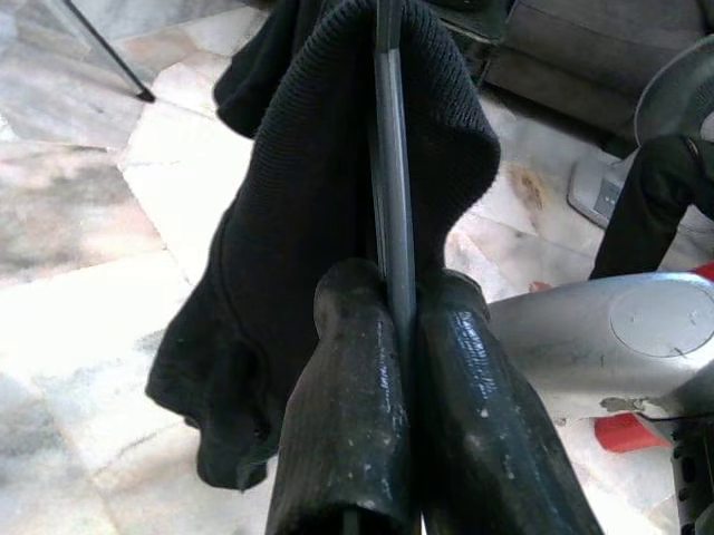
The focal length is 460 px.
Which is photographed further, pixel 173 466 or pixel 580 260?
pixel 580 260

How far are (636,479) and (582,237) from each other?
1.996 feet

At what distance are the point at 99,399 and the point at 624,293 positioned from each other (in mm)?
783

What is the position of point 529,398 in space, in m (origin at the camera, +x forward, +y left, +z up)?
(0.061, -0.023, -0.018)

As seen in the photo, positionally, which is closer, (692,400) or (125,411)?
(692,400)

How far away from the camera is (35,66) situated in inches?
41.18

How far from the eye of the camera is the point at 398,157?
8.6cm

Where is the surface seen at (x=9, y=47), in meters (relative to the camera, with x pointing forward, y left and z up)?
(1.052, 0.821, 0.515)

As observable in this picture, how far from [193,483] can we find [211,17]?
1.246 meters

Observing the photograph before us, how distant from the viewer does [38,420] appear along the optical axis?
70.3cm

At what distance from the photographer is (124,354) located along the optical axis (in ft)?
2.580

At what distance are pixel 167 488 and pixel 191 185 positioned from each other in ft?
1.999

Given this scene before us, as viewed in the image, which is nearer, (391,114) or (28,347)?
(391,114)

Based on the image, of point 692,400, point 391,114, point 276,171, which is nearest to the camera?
point 391,114

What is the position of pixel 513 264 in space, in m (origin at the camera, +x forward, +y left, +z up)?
(1.111, -0.376, 0.006)

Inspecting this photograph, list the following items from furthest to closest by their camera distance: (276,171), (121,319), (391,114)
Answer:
1. (121,319)
2. (276,171)
3. (391,114)

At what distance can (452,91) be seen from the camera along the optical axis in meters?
0.094

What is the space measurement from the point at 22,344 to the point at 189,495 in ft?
1.238

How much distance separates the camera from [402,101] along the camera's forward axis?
90mm

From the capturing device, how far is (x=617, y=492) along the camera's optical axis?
2.854ft

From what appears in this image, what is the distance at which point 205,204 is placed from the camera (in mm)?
983

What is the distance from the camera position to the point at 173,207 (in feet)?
3.143

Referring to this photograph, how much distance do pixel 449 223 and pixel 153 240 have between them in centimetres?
91.2
